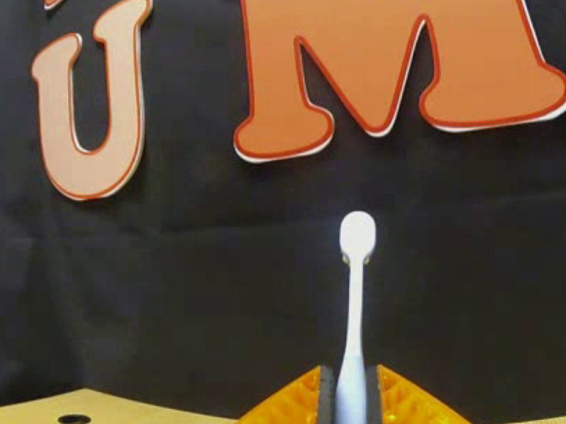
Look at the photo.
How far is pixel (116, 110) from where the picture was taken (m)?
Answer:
That's 0.556 meters.
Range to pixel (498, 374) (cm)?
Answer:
Somewhere near 41.2 centimeters.
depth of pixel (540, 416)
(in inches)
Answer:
Close to 15.7 inches.
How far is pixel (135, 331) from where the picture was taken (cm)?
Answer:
60.6 centimeters, roughly.
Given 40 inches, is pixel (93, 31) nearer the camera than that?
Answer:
Yes
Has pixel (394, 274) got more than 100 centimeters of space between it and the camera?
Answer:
No
